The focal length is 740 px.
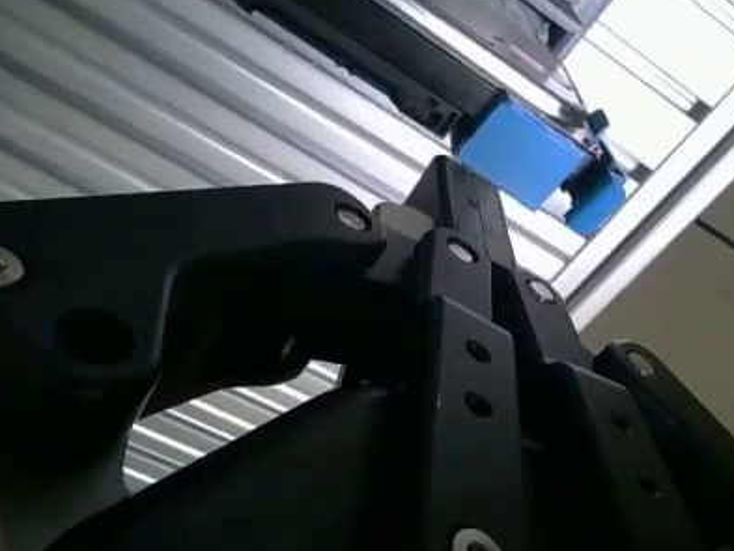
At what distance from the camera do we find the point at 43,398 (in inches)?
2.66

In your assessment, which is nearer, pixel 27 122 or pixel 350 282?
pixel 350 282

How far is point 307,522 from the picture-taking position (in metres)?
0.070

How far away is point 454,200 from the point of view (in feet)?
0.447

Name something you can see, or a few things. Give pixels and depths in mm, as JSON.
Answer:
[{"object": "disk", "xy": [378, 4], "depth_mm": 155}]

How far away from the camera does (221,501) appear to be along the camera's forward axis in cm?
6.8

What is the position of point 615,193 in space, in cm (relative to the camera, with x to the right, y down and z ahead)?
(6.1, -2.0, 17.5)

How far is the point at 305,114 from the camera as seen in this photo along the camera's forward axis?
343mm

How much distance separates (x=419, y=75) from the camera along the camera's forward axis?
16.4cm

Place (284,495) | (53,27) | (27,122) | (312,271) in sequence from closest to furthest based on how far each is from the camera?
(284,495), (312,271), (53,27), (27,122)

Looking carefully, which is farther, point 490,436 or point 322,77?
point 322,77

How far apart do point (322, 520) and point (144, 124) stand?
312 mm

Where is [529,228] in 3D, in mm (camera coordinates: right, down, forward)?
(83, -24, 372)

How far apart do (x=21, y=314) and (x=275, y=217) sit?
0.124ft

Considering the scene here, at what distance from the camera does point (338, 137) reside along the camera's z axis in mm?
348

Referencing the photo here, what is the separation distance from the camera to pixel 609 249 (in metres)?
0.377

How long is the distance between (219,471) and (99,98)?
31.0cm

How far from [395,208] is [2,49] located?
0.276m
